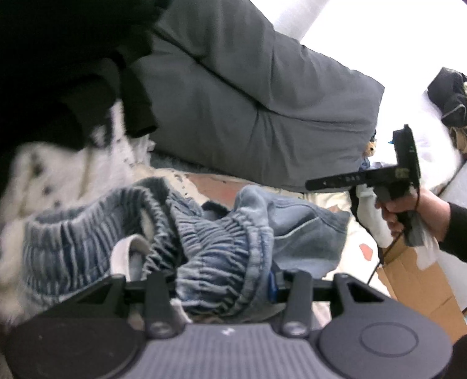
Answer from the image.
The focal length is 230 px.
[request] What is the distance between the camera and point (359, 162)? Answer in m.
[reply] I'd estimate 0.682 metres.
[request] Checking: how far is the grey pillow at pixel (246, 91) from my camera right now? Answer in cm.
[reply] 44.5 centimetres, roughly.
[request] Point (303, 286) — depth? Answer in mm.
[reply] It's roughly 80 millimetres from the lens.
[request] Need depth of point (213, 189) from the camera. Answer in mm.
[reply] The depth is 477 millimetres.
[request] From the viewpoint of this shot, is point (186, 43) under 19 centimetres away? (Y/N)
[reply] N
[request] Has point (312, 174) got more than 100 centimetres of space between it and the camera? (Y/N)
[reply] N
